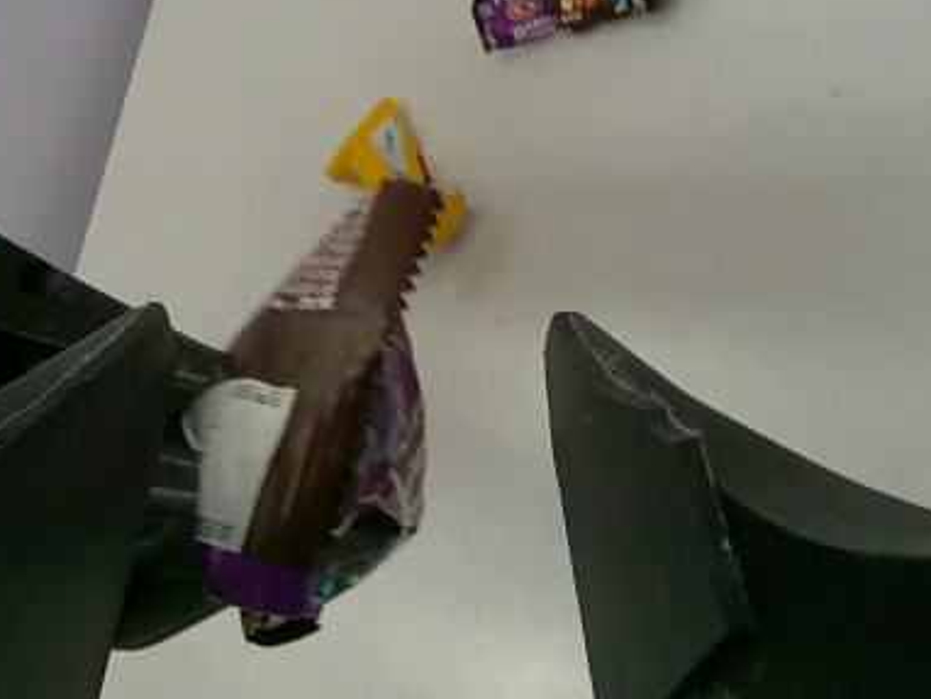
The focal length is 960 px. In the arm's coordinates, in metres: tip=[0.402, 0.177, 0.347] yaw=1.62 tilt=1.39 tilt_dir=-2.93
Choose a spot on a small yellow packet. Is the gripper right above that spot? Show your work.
Small yellow packet: at (383, 152)
Going straight down, the gripper lands at: (357, 334)
Offset right in the picture ≈ -0.253 m, ignoring height (the point only appears right of the landing spot because of the viewpoint)
Offset up in the picture ≈ 0.247 m
Picture right, in the arm's axes = (cos(yaw), sin(yaw)) = (cos(1.62), sin(1.62)) = (-0.049, 0.999)
Picture up, in the arm's axes = (-sin(yaw), cos(yaw)) = (-0.999, -0.049)
Move = offset right × picture right + offset up × picture up = -0.253 × (-0.049, 0.999) + 0.247 × (-0.999, -0.049) = (-0.234, -0.265) m
Goal = tip + move = (0.402, 0.177) + (-0.234, -0.265) = (0.168, -0.088) m
Distance to move = √((-0.234)² + (-0.265)²) = 0.354 m
Lined up (within 0.02 m)? 0.354 ≥ 0.02, so no
